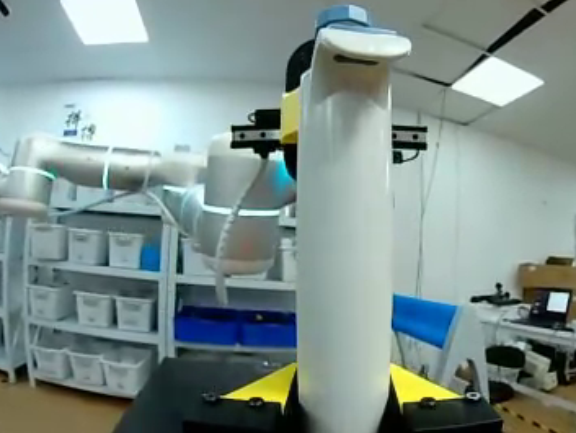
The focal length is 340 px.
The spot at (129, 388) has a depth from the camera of 194 centimeters.
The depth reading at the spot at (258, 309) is 266 centimeters.
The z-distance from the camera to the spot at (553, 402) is 168 centimeters.
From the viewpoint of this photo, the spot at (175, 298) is 217 centimeters away.
